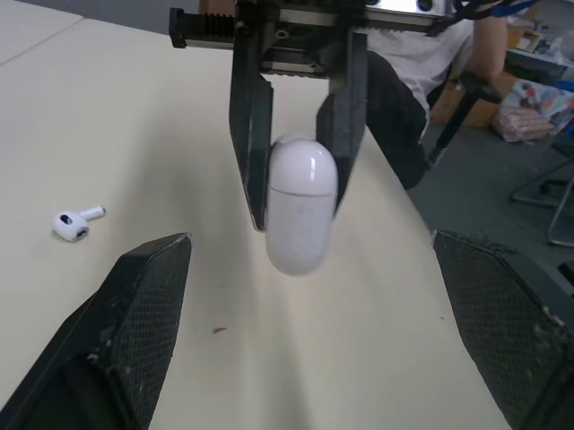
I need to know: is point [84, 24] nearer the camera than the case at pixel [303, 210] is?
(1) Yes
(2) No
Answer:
(2) No
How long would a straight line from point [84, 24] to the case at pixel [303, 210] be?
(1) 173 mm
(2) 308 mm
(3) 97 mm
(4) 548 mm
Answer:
(4) 548 mm
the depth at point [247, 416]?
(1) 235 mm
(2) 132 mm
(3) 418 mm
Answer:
(2) 132 mm
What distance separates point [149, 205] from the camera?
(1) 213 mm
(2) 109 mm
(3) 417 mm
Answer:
(1) 213 mm
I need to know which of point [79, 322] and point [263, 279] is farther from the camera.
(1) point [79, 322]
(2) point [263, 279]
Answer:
(2) point [263, 279]
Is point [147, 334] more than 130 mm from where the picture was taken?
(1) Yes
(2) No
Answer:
(2) No
